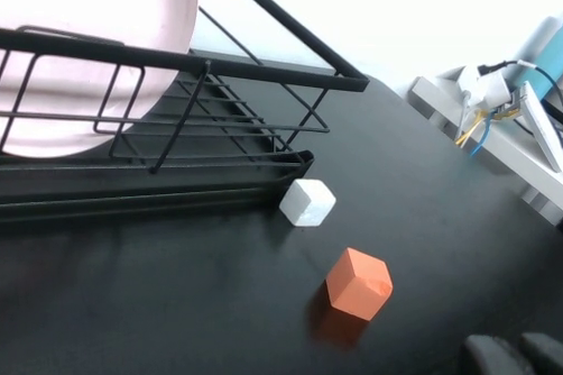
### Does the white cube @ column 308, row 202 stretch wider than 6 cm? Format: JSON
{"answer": false}

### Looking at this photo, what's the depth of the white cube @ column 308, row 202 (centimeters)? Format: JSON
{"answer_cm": 59.9}

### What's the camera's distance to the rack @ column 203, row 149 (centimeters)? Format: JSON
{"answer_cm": 62.7}

